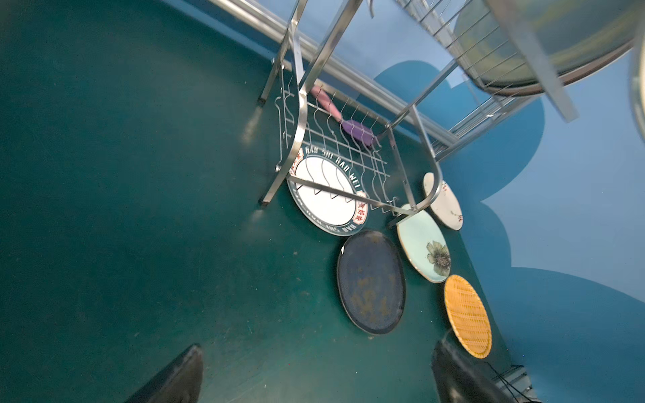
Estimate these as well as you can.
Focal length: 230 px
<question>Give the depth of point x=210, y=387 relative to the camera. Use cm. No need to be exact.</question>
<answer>About 25 centimetres</answer>
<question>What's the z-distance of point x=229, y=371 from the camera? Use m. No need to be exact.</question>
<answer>About 0.26 metres</answer>
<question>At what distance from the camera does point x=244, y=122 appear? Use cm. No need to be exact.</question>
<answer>About 41 centimetres</answer>
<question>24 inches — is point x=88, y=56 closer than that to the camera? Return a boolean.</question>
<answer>True</answer>
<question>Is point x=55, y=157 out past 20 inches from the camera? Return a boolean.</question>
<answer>False</answer>
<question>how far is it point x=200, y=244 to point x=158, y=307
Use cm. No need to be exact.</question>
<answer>About 8 centimetres</answer>
